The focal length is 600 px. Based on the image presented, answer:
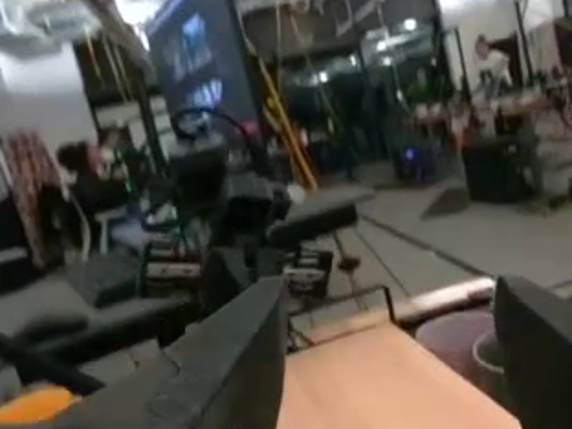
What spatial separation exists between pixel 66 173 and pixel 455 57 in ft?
11.998

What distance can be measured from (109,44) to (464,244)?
3.433m

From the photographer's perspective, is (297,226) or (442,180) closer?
(297,226)

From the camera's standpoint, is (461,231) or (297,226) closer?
(297,226)

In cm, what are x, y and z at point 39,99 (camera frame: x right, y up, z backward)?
(-204.2, 96.2, -516.5)

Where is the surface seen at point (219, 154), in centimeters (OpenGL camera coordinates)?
(-6.5, 6.0, -60.3)

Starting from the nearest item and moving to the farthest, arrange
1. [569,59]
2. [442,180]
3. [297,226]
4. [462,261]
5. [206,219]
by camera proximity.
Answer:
1. [206,219]
2. [297,226]
3. [462,261]
4. [569,59]
5. [442,180]

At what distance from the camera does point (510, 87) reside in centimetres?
531.6

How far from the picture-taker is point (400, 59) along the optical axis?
5653 mm

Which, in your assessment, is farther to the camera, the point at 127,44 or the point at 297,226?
the point at 127,44

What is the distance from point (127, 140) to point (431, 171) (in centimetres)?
283.8

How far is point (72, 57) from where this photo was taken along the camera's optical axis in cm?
518.3

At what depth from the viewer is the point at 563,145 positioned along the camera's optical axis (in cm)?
479.2

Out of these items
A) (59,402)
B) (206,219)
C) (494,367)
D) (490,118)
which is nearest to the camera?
(494,367)

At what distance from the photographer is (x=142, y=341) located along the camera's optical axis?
1.080 m

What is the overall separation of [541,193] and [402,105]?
1.653 m

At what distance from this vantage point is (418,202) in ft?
18.691

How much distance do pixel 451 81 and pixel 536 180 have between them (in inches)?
55.16

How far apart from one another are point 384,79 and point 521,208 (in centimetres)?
184.3

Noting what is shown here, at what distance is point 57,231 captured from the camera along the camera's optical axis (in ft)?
17.299

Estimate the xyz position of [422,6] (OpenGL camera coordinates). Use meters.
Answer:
(1.312, 1.995, -5.562)

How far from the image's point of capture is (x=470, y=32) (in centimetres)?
545.4

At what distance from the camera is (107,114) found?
5307 mm
